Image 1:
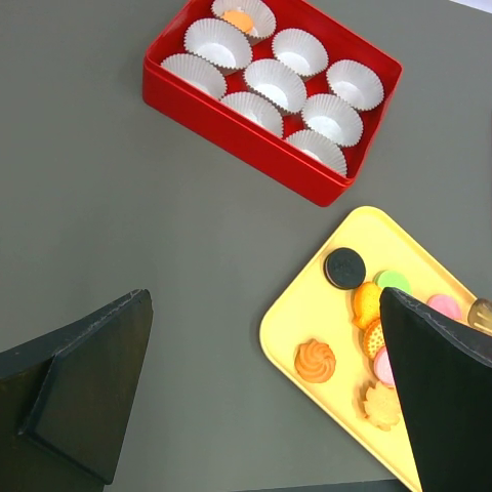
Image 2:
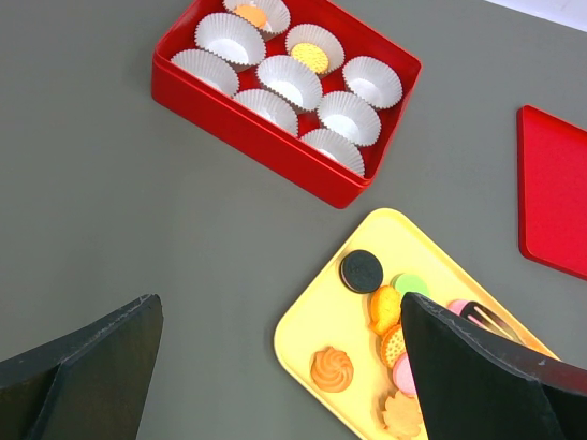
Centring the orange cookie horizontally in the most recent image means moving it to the left.
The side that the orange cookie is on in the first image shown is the right.
